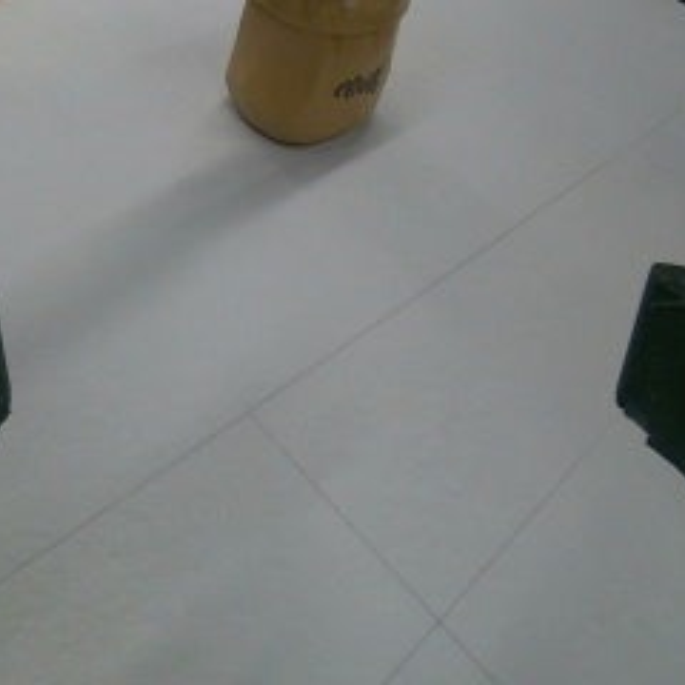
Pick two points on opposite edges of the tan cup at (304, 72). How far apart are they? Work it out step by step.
Real span ~ 8.0 cm
Edge pixels: (226, 72), (386, 72)
Span in pixels = 386 - 226 = 160 px
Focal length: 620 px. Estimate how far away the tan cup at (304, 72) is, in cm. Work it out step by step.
Distance from the camera = focal length * real span / span in pixels = 620 * 8.0 / 160 = 31.0 cm
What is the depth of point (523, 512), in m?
0.22
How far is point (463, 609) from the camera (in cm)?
19.5
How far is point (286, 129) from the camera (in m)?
0.31
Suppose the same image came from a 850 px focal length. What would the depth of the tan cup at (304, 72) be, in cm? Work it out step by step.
Distance from the camera = focal length * real span / span in pixels = 850 * 8.0 / 160 = 42.5 cm
